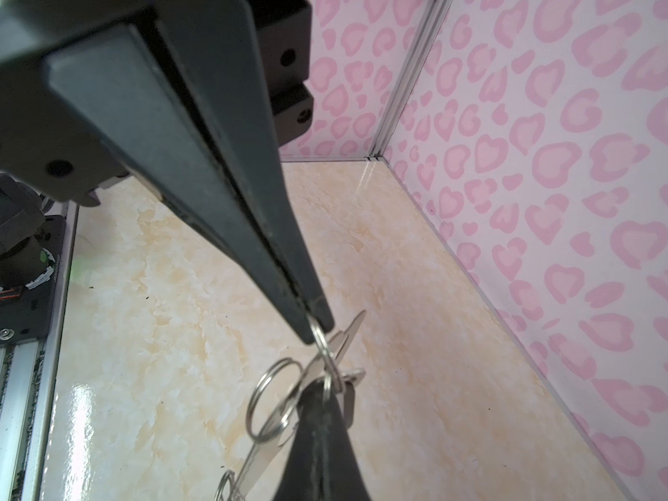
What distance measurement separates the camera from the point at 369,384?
42.6cm

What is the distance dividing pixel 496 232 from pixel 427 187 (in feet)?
0.686

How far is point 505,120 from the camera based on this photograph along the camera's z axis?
22.12 inches

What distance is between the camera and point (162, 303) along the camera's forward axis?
0.406 m

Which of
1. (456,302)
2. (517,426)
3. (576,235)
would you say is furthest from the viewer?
(456,302)

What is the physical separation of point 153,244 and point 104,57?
18.98 inches

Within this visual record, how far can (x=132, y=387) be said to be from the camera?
0.335 metres

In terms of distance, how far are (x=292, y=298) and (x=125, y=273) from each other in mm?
467

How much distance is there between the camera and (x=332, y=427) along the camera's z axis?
7.7cm

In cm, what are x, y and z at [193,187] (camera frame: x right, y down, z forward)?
(-3.2, -1.3, 6.1)

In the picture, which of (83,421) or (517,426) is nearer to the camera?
(83,421)

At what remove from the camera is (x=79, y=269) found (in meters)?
0.399

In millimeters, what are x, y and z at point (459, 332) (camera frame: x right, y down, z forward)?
(232, 142, 536)

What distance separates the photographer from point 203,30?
6.1 cm

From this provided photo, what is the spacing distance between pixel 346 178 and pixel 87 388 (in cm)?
62.0

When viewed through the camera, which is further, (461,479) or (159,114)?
(461,479)

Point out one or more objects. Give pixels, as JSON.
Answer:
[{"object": "large ring", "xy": [272, 403]}]

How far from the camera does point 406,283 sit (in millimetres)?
570
